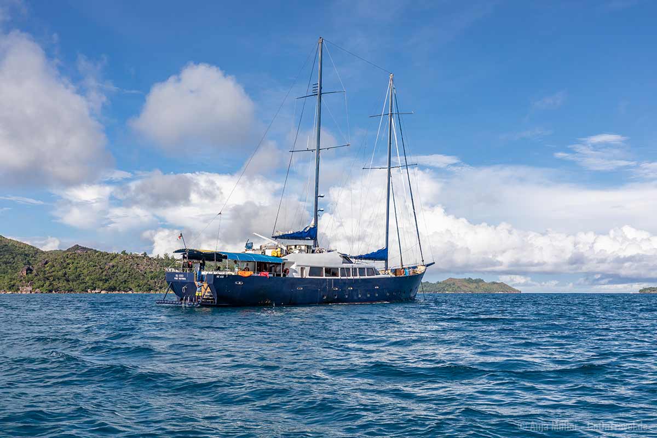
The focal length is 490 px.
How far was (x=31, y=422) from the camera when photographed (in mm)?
10664

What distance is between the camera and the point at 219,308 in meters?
43.7

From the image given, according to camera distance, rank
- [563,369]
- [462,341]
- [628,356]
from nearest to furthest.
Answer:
[563,369] → [628,356] → [462,341]

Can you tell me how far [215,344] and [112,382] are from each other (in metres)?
7.94

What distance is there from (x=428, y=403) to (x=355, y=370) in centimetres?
433

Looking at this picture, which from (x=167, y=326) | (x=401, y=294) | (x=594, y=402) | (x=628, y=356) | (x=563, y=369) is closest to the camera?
(x=594, y=402)

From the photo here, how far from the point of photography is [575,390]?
46.1 ft

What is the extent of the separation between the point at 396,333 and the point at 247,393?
15643 mm

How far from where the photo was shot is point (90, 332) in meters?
28.1

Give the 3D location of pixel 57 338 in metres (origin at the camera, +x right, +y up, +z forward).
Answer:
(-13.83, -6.08, 24.84)

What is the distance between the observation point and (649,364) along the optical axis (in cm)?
1838

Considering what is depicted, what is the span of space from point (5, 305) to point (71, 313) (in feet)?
77.5

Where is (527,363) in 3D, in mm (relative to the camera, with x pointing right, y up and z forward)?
(7437, -5411, 18172)

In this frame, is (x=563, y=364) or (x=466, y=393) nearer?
(x=466, y=393)

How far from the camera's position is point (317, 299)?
49.0 m

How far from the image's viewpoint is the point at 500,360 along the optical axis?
61.2ft

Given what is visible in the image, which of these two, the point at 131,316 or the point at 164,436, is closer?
the point at 164,436

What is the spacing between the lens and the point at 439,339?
82.5 feet

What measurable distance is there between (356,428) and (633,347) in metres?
18.9

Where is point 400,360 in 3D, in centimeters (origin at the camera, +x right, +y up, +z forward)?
(275, -540, 1856)

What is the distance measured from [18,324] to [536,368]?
31.8m

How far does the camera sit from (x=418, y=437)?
9.93 meters

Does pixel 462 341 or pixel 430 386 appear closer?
pixel 430 386
